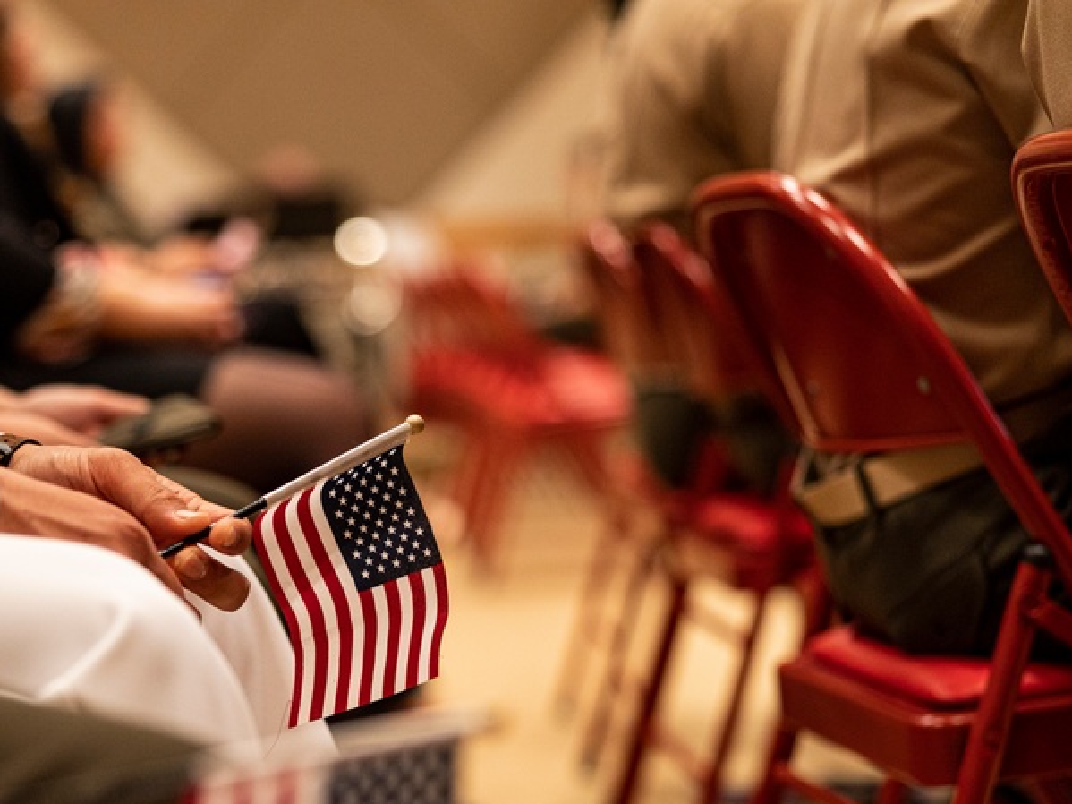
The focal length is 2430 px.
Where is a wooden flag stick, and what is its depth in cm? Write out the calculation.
Pixel: (312, 478)
Endpoints: (161, 555), (421, 421)
Size in the image = √((421 − 161)² + (555 − 421)²) = 292 px
Actual size ≈ 19.4 cm
Depth = focal length × actual size ÷ size in the image = 2430 × 19.4 ÷ 292 = 161.4 cm
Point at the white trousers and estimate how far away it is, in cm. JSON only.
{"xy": [9, 625], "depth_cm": 135.8}
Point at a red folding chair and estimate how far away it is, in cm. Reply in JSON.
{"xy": [704, 541], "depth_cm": 276.2}
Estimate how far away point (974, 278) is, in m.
1.85
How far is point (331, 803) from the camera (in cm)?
121.1
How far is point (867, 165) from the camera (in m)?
1.88
